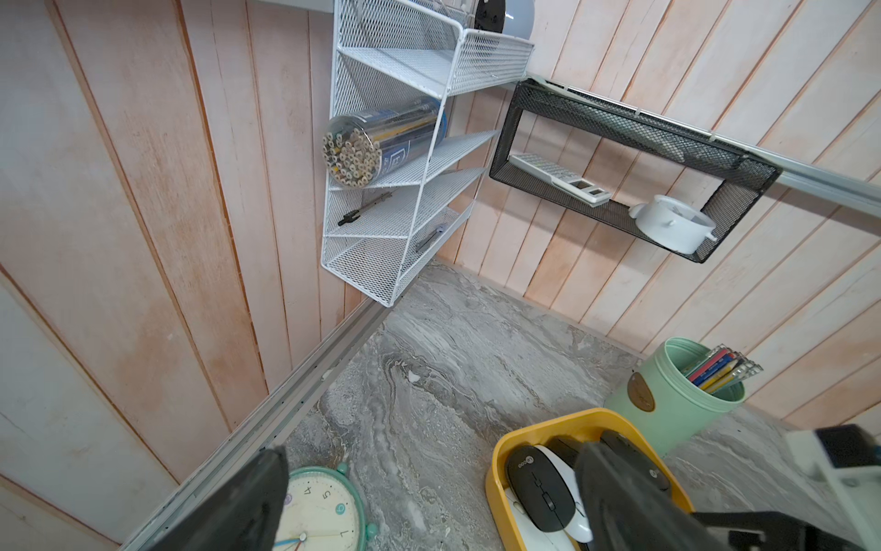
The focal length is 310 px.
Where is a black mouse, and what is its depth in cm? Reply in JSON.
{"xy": [539, 488], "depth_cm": 35.8}
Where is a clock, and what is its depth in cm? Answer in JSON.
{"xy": [322, 523], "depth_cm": 33.7}
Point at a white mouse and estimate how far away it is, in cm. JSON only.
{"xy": [576, 529], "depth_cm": 34.7}
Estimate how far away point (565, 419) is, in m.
0.426
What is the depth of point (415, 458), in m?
0.411
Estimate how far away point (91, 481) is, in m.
0.320
